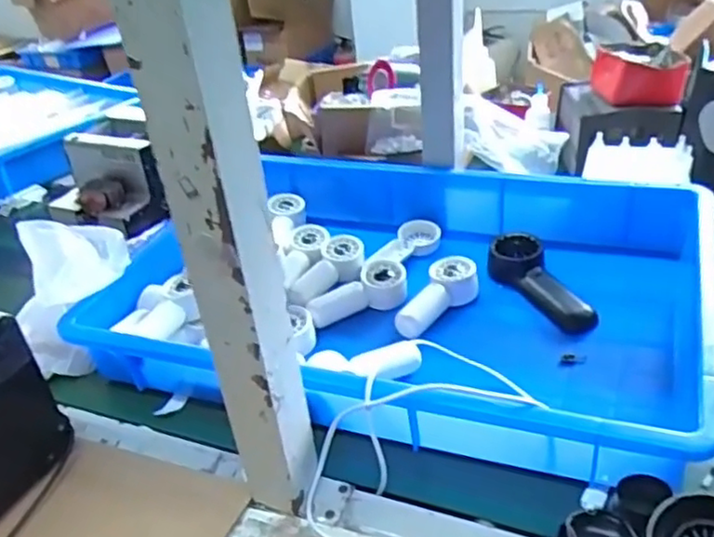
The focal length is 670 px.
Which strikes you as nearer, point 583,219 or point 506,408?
point 506,408

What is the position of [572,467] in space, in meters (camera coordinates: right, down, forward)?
(0.163, 0.151, 0.496)

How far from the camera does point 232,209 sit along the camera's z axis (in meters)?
0.364

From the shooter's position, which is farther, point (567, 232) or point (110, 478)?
point (567, 232)

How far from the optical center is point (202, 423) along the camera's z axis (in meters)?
0.647

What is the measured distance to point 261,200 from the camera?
15.27 inches

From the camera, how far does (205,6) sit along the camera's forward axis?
323 mm

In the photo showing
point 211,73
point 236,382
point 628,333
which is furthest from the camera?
point 628,333

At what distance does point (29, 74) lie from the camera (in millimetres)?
1464

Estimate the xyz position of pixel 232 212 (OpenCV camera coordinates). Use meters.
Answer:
(-0.067, -0.030, 0.365)

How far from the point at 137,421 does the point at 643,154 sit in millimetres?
627

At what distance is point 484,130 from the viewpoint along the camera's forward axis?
864 mm

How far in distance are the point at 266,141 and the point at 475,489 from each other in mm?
677

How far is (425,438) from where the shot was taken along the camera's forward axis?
534mm

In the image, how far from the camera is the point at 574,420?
18.21 inches

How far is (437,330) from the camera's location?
2.146 feet

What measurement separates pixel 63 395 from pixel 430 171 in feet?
1.551

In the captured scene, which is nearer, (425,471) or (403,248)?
(425,471)

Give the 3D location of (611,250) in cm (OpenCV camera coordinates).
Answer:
(28.7, -1.9, 75.4)

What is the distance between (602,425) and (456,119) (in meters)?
0.440

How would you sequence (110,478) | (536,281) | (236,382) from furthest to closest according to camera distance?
(536,281) > (110,478) > (236,382)

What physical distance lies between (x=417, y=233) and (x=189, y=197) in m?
0.467

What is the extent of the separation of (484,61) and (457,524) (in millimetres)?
875
